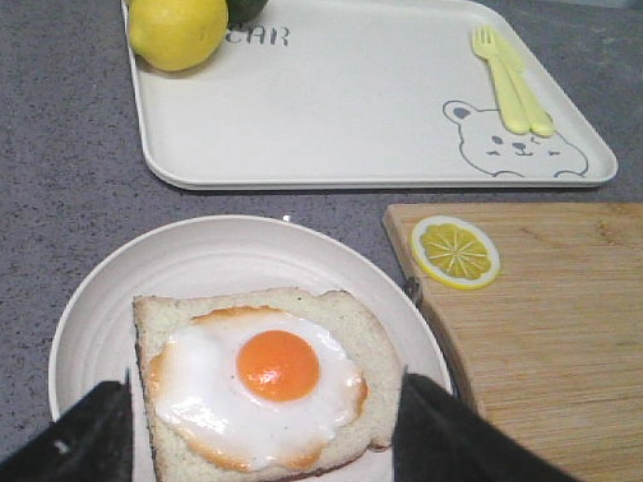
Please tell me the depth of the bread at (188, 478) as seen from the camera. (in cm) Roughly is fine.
28 cm
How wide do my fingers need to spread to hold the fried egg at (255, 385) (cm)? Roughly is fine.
9 cm
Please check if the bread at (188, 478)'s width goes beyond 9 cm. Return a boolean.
True
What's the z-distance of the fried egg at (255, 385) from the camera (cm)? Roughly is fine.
30 cm
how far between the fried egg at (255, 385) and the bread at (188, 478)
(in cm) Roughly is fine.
5 cm
